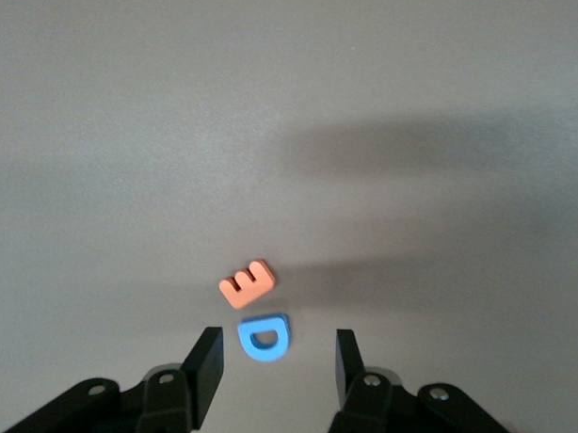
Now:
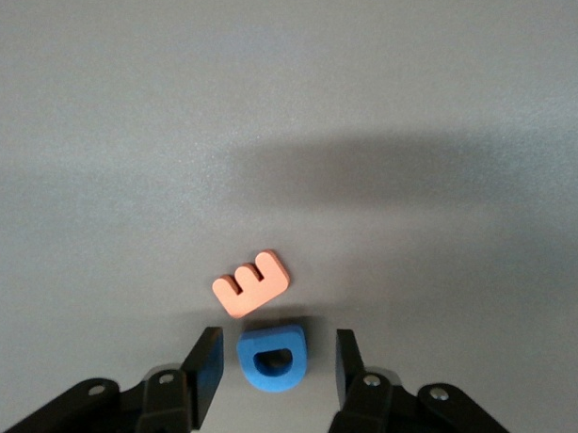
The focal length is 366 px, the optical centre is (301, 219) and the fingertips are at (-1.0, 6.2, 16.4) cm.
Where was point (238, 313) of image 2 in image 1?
[237, 304]
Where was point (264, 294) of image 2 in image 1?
[258, 290]
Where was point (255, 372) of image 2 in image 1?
[249, 346]
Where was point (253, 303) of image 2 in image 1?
[249, 297]
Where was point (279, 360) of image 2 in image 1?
[268, 338]
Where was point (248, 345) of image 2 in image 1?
[244, 328]
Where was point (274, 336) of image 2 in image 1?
[264, 320]
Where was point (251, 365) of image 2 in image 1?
[246, 341]
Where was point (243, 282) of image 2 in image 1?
[241, 283]
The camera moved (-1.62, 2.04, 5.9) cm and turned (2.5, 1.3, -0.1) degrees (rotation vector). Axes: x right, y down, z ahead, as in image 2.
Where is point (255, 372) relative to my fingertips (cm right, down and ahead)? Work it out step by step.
In image 1: (249, 346)
Lens distortion: small, but the parallax is too slight for a reliable depth
Depth by eye ≈ 17.0 cm
Right of the camera = (x - centre x) · depth / focal length = (255 - 301) · 17.0 / 366 = -2.1 cm
Down from the camera = (y - centre y) · depth / focal length = (372 - 219) · 17.0 / 366 = 7.1 cm
Offset = (right, down, depth) - fingertips = (-2.1, 7.1, 17.0) - (-1.0, 6.2, 16.4) = (-1.1, 0.9, 0.6) cm
Between the fingers? yes
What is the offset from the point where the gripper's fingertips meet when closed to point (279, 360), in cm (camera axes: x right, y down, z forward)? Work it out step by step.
In image 1: (268, 338)
Lens distortion: small
Without the rotation = (268, 338) rotated by (-2.5, -1.3, 0.1) degrees = (259, 356)
Shift in x = 259 - 279 = -20 px
Pixels from centre = 259 - 301 = -42 px
Depth = (focal length · move right - pixels from centre · move ahead) / shift = (366 · (-1.62) - (-42) · 5.9) / (-20) = (-592.92 - (-247.8)) / (-20) = -345.12 / (-20) = 17.3 cm
Right of the camera = (x - centre x) · depth / focal length = (279 - 301) · 17.3 / 366 = -1.0 cm
Down from the camera = (y - centre y) · depth / focal length = (360 - 219) · 17.3 / 366 = 6.7 cm
Offset = (right, down, depth) - fingertips = (-1.0, 6.7, 17.3) - (-1.0, 6.2, 16.4) = (0.0, 0.5, 0.9) cm
Between the fingers? maybe
